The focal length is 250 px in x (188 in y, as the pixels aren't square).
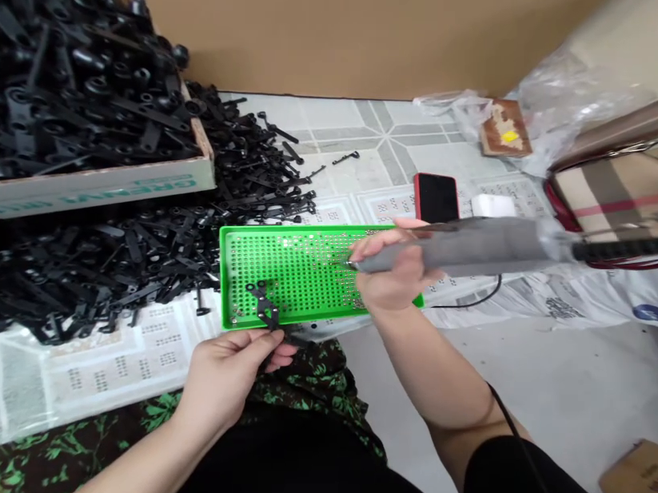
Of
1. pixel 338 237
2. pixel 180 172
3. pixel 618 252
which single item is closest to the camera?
pixel 618 252

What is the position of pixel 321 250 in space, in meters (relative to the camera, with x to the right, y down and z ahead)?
(-0.011, 0.006, 0.333)

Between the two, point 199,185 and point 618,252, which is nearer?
point 618,252

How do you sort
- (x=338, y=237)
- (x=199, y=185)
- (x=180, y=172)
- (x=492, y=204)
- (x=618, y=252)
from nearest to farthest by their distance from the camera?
1. (x=618, y=252)
2. (x=180, y=172)
3. (x=199, y=185)
4. (x=338, y=237)
5. (x=492, y=204)

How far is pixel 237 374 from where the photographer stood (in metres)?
0.216

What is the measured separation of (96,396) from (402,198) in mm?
485

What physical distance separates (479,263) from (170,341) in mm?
315

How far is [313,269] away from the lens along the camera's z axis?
1.060 ft

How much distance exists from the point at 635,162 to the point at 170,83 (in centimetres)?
64.1

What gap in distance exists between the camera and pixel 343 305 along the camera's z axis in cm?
32.7

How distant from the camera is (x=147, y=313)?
0.888 ft

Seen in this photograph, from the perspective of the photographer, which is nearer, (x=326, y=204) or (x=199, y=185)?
(x=199, y=185)

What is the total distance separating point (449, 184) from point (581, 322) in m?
0.686

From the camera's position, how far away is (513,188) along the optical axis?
19.20 inches

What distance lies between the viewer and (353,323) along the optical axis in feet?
1.115

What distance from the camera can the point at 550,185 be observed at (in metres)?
0.509

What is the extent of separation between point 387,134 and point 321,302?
1.249 feet

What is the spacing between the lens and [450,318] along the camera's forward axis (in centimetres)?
108.4

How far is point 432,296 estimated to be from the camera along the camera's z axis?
0.383m

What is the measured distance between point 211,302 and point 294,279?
0.104 m

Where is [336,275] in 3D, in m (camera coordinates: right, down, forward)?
(0.009, 0.051, 0.331)

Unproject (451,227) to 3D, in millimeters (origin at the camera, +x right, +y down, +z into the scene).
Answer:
(85, -18, 176)

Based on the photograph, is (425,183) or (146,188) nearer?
(146,188)
